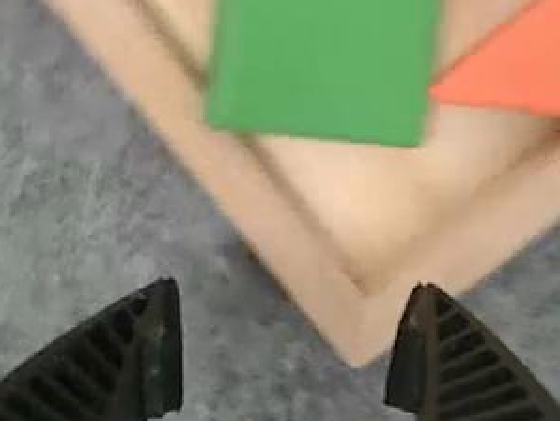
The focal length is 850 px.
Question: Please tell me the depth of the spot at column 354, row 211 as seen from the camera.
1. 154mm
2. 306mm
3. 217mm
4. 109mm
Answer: 1.

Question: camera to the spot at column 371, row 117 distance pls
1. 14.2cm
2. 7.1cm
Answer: 1.

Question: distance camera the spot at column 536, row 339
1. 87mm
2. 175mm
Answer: 2.

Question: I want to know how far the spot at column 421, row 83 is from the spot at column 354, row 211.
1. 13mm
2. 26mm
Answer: 2.

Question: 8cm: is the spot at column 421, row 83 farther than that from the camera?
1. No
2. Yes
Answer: 2.

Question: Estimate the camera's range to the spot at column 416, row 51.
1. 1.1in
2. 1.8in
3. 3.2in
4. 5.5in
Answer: 4.

